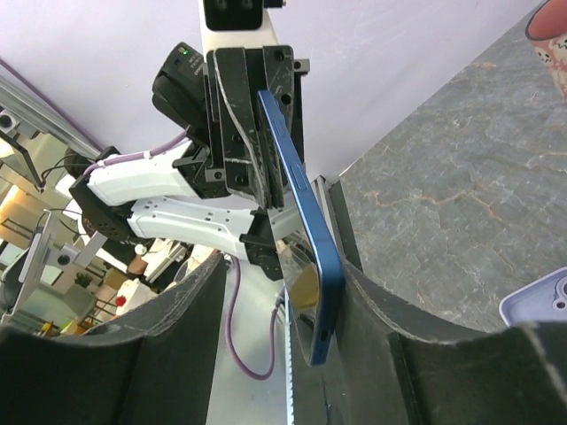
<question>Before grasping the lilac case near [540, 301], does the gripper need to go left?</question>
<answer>No</answer>
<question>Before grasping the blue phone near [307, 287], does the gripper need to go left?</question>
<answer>No</answer>
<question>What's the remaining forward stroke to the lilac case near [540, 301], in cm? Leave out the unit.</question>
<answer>5.4</answer>
